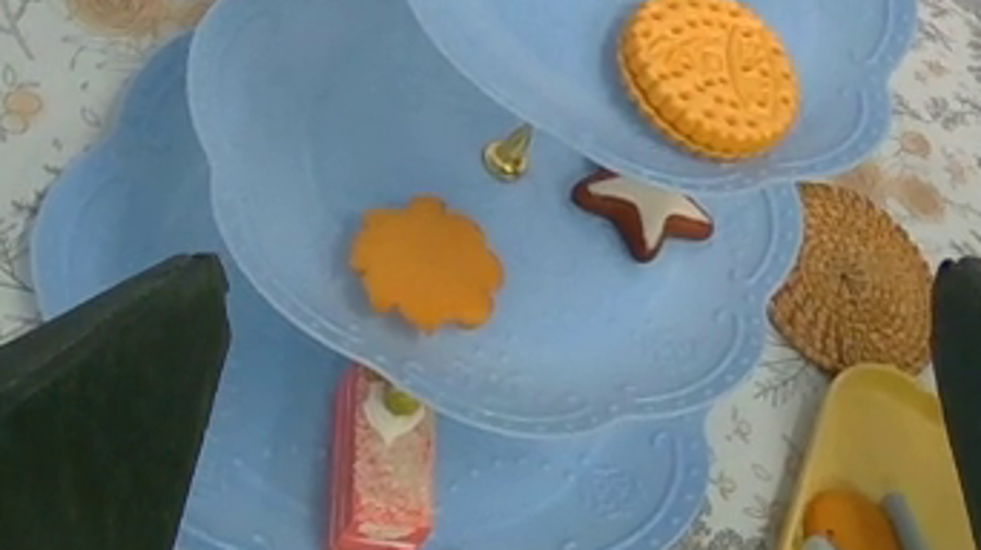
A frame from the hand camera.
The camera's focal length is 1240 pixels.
If the frame were rotated by two half-turns, where would the pink rectangular pastry sit relative to the round orange biscuit at column 707, row 73, left or right?
left
If the pink rectangular pastry had been mistakenly moved to exactly where the round orange biscuit at column 707, row 73 is, which way would it need to go back in the image, left or right?
left
Treated as a south-up map, would the round orange biscuit at column 707, row 73 lie to the south of the pink rectangular pastry?
yes
